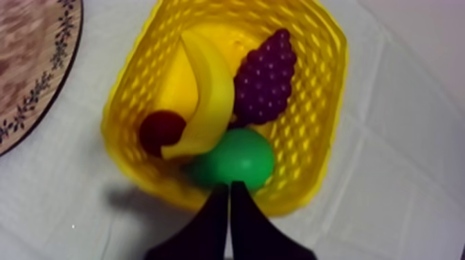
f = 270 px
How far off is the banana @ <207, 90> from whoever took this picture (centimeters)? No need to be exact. 27cm.
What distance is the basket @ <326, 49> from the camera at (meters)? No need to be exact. 0.26m.
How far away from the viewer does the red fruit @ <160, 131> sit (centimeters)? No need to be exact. 24cm.
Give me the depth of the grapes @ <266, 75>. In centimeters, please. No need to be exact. 27cm.
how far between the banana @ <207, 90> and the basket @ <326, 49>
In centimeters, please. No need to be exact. 13cm.
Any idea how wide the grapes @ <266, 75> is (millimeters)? 57mm.
